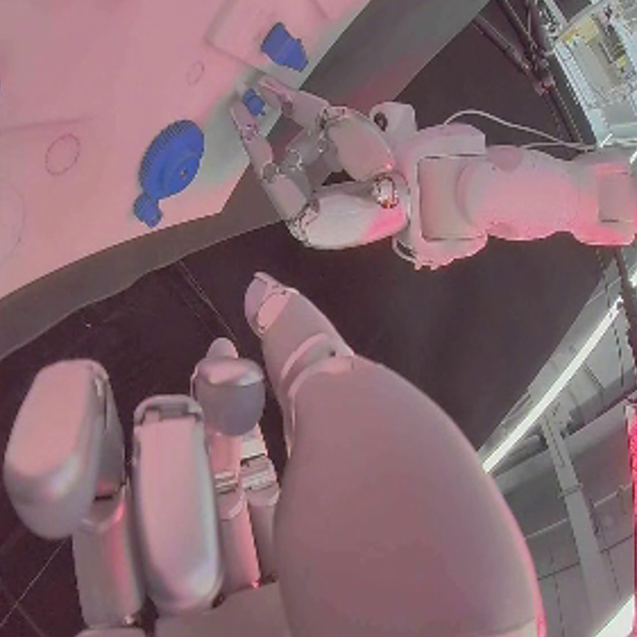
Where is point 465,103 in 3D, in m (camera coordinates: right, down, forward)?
(0.324, -0.402, 0.603)

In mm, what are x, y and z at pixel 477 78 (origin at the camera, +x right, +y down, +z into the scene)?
(348, -449, 581)

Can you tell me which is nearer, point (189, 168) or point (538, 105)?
point (189, 168)

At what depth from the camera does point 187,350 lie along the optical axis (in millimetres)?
868

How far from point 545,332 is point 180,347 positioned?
120.9cm

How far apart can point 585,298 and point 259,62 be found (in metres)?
1.18

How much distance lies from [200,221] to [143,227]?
110 mm

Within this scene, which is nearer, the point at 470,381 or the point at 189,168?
the point at 189,168

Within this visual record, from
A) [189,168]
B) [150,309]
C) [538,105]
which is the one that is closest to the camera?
[189,168]

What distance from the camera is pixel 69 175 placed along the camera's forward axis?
6.20 inches

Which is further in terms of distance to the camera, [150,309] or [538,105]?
[150,309]

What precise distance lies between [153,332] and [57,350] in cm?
27.8

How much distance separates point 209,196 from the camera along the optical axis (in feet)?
1.17

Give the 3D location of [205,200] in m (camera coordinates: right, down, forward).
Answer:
(-0.136, -0.119, 0.357)

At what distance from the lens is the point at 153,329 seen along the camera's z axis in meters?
0.83

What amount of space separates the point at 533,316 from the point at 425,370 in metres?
0.42

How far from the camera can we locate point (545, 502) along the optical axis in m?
2.08

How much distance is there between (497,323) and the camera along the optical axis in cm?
91.9

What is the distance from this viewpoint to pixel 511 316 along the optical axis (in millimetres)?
909

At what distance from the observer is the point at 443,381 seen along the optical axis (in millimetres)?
994

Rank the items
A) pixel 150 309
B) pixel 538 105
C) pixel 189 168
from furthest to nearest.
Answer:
pixel 150 309
pixel 538 105
pixel 189 168

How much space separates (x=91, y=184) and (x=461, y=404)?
112.4cm

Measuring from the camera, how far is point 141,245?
0.986ft
